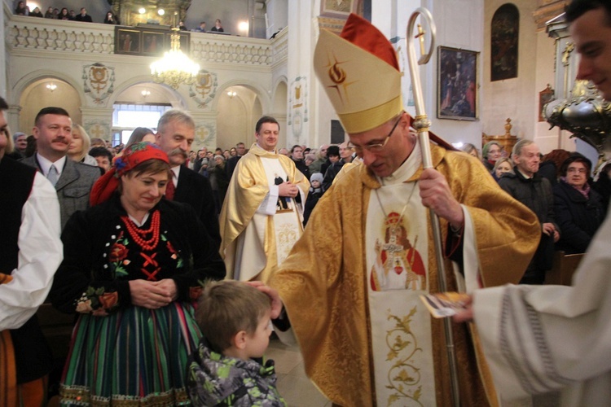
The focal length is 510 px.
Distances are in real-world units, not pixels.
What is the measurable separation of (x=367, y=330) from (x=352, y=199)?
54 cm

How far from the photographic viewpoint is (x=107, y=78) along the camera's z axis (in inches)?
717

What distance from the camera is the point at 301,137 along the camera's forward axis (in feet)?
48.4

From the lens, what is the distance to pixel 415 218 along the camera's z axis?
6.72 ft

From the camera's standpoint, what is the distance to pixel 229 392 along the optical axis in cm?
162

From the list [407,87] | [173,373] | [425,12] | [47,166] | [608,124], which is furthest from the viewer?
[407,87]

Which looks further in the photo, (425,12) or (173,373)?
(173,373)

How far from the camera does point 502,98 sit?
17156 mm

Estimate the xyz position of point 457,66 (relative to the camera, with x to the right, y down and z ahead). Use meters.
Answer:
(2.48, -2.24, 8.35)

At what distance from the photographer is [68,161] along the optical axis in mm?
3273

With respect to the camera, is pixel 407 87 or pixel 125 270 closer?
pixel 125 270

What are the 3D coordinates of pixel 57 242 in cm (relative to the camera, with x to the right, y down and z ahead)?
(-101, 16, 208)

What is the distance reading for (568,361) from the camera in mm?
1110

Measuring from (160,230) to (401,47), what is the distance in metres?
7.25

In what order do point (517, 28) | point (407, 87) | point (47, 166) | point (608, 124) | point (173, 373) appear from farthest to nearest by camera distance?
point (517, 28) > point (407, 87) > point (608, 124) > point (47, 166) > point (173, 373)

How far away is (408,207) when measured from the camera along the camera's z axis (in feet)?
6.77

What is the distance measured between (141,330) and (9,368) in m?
0.51

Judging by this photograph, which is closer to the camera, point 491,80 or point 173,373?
point 173,373

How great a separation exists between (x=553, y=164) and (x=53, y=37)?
1715 centimetres

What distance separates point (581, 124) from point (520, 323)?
7134 millimetres

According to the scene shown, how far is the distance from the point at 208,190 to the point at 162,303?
1249 mm

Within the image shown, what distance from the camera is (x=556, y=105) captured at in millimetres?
7629

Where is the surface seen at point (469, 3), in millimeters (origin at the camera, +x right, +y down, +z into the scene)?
(2684, -3270, 8359)
